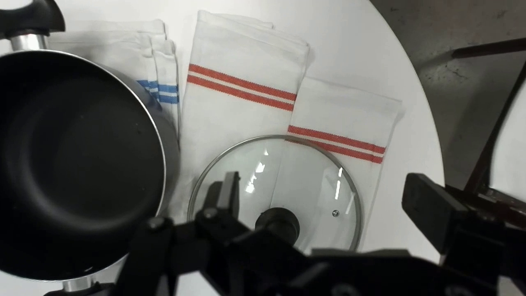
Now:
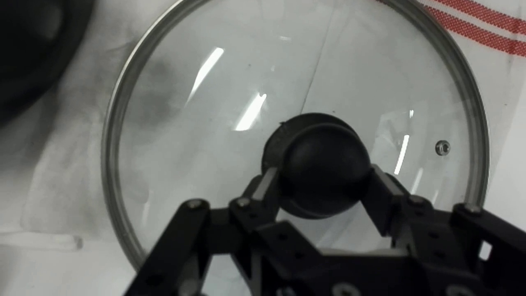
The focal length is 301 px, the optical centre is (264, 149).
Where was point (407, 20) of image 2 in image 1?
[318, 153]
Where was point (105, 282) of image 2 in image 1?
[195, 282]
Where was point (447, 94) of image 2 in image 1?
[342, 184]
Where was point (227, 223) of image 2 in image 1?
on the gripper
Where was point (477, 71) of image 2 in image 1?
[356, 171]
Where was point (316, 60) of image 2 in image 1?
[277, 176]
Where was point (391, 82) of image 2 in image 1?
[314, 182]
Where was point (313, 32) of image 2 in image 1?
[275, 164]
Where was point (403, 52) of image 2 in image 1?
[318, 167]
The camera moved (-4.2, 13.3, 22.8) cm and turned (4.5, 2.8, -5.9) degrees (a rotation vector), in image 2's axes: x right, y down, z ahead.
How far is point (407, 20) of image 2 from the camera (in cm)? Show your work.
Match in image 1: (318, 153)
Lens distortion: small
Without the rotation = (318, 153) rotated by (-4.5, -2.8, 5.9) degrees = (301, 181)
Disparity in y = 181 − 20 = 161 px
Pixels from centre = 181 − 149 = 32 px
Depth = (focal length × move down − pixels from centre × move ahead) / disparity = (301 × 13.3 − 32 × 22.8) / 161 = (4003.3 − 729.6) / 161 = 3273.7 / 161 = 20.3 cm
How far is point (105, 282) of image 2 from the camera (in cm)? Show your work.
Match in image 1: (195, 282)
Lens distortion: small
Without the rotation = (195, 282) rotated by (-4.5, -2.8, 5.9) degrees = (161, 304)
Disparity in x = 161 − 105 = 56 px
Pixels from centre = 161 − 264 = -103 px
Depth = (focal length × move right − pixels from centre × move ahead) / disparity = (301 × (-4.2) − (-103) × 22.8) / 56 = (-1264.2 − (-2348.4)) / 56 = 1084.2 / 56 = 19.4 cm
